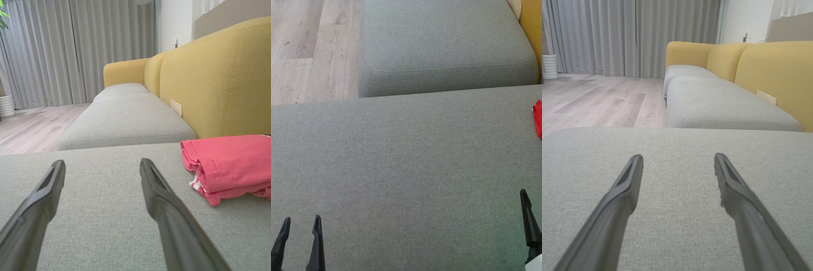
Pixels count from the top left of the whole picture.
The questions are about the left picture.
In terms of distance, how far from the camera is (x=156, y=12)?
3443 mm

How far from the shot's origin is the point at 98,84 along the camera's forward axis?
3.817m

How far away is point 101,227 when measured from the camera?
232 millimetres

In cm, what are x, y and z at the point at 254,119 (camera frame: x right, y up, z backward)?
(35.3, 4.5, -63.3)

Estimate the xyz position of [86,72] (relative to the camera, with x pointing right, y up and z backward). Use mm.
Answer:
(-983, 1282, -3720)

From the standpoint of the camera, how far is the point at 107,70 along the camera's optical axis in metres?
2.938

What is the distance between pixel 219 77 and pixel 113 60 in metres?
3.388

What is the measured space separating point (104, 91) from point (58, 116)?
3.049 feet

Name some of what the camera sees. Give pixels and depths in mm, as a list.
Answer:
- sofa (242,75): 598 mm

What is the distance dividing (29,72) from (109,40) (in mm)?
1735

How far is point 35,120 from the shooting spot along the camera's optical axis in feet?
8.566

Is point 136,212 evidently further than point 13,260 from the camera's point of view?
Yes

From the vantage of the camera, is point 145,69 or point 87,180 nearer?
point 87,180

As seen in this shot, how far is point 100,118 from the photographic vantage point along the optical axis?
86.4cm

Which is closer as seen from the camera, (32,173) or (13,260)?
(13,260)

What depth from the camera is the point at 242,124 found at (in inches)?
25.20

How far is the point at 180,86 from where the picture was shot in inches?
41.39

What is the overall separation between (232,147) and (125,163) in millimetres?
194
